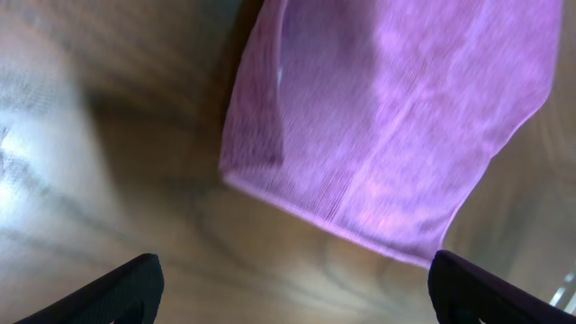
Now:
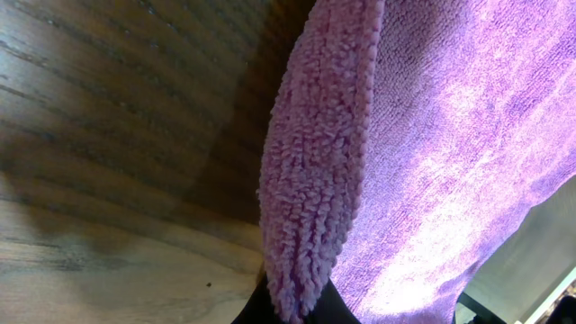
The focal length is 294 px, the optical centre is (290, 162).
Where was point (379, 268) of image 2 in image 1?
[354, 174]
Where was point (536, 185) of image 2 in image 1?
[487, 132]
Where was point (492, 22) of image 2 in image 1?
out of view
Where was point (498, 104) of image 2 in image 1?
[419, 49]
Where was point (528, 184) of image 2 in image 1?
[478, 130]
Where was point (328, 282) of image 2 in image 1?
on the gripper
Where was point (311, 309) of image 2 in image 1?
on the gripper
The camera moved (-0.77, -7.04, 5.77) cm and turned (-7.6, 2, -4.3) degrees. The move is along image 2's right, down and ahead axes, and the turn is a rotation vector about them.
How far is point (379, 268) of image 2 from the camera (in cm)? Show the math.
Match in image 1: (354, 174)
Lens distortion: small
With the camera's turn undone = (354, 174) rotated by (7.6, -2, 4.3) degrees = (344, 139)
Disparity in y = 139 - 268 = -129 px
Pixels from centre = 139 - 162 = -23 px
Depth = (focal length × move down - pixels from centre × move ahead) / disparity = (294 × (-7.04) - (-23) × 5.77) / (-129) = (-2069.76 - (-132.71)) / (-129) = -1937.05 / (-129) = 15.0 cm
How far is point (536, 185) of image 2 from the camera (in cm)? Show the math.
Match in image 1: (487, 132)
Lens distortion: small
With the camera's turn undone = (487, 132) rotated by (7.6, -2, 4.3) degrees = (479, 108)
Disparity in y = 108 - 185 = -77 px
Pixels from centre = 108 - 162 = -54 px
Depth = (focal length × move down - pixels from centre × move ahead) / disparity = (294 × (-7.04) - (-54) × 5.77) / (-77) = (-2069.76 - (-311.58)) / (-77) = -1758.18 / (-77) = 22.8 cm
